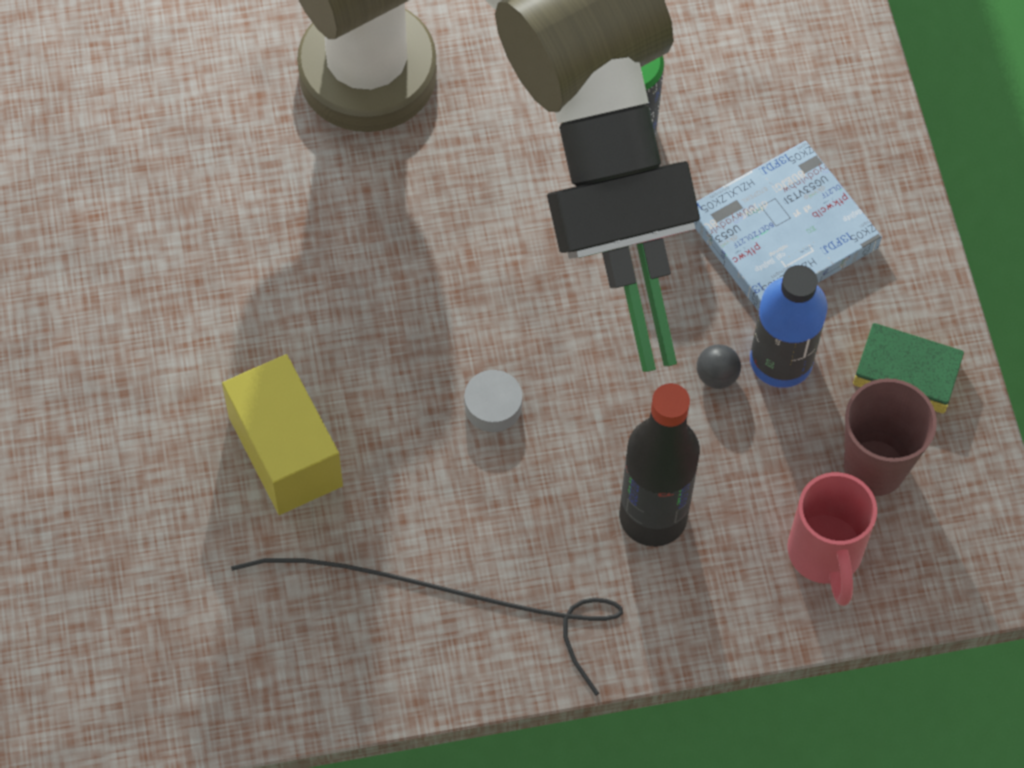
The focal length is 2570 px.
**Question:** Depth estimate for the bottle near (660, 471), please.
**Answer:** 2.09 m

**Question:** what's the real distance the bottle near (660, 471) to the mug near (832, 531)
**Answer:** 0.22 m

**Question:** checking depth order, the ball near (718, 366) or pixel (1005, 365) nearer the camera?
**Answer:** the ball near (718, 366)

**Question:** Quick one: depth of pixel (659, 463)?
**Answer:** 2.08 m

